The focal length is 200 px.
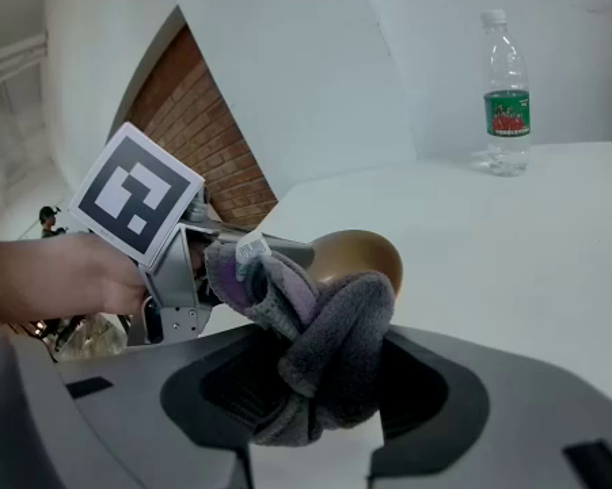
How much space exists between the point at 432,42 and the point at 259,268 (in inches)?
16.59

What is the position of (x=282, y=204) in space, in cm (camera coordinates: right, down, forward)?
(-5.4, -9.3, 47.0)

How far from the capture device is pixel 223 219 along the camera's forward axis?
1155 mm

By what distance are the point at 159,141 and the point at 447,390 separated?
55.06 inches

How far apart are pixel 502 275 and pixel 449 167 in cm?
22.6

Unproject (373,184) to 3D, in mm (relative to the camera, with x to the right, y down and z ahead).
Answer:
(126, -111, 355)

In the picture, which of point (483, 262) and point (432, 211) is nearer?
point (483, 262)

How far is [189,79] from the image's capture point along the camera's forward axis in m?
0.622

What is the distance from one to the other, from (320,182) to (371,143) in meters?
0.149

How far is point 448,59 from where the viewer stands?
211 millimetres

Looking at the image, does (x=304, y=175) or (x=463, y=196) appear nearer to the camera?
(x=463, y=196)

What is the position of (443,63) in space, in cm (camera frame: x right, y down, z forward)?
(22.6, -29.9, 22.0)

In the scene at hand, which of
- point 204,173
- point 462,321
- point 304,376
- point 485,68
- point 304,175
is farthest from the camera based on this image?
point 204,173

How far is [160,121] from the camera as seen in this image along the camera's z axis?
840 millimetres

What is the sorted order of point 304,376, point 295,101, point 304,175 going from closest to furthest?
point 304,376 < point 295,101 < point 304,175

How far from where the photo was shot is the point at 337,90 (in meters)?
0.327

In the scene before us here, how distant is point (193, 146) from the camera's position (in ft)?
2.845

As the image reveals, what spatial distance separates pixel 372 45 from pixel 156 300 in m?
0.444

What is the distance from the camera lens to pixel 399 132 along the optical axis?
0.332 metres

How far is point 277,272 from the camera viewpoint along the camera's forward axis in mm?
95

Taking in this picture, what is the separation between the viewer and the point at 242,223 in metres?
1.109

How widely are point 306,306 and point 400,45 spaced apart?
0.411 m
